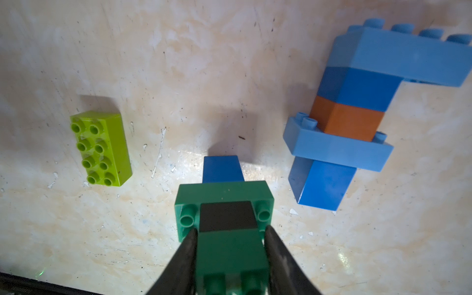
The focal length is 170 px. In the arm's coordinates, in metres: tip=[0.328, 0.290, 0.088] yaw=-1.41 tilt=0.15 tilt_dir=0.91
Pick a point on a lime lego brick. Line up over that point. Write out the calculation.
Lime lego brick: pixel (97, 128)
Where the gripper would land: (231, 236)
Error right in the image: about -0.115 m
Error up in the image: about 0.043 m
Image right, in the arm's axes = (cos(yaw), sin(yaw)) = (cos(-1.41), sin(-1.41)) = (0.160, -0.987)
Image up, in the arm's axes = (-sin(yaw), cos(yaw)) = (0.987, 0.160)
Move = error right * image right + error up * image up = -0.115 * (0.160, -0.987) + 0.043 * (0.987, 0.160) = (0.024, 0.120) m
Goal = tip + move = (0.328, 0.290) + (0.024, 0.120) = (0.352, 0.410) m
Distance to move = sqrt(0.024^2 + 0.120^2) = 0.122 m
Lined up already (within 0.02 m)? 0.122 >= 0.02, so no
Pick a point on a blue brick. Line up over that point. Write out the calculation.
Blue brick: pixel (320, 180)
Where the gripper would land: (231, 236)
Error right in the image: about 0.063 m
Error up in the image: about 0.012 m
Image right, in the arm's axes = (cos(yaw), sin(yaw)) = (cos(-1.41), sin(-1.41)) = (0.160, -0.987)
Image up, in the arm's axes = (-sin(yaw), cos(yaw)) = (0.987, 0.160)
Move = error right * image right + error up * image up = 0.063 * (0.160, -0.987) + 0.012 * (0.987, 0.160) = (0.022, -0.060) m
Goal = tip + move = (0.328, 0.290) + (0.022, -0.060) = (0.350, 0.230) m
Distance to move = sqrt(0.022^2 + (-0.060)^2) = 0.064 m
Lined up already (within 0.02 m)? 0.064 >= 0.02, so no
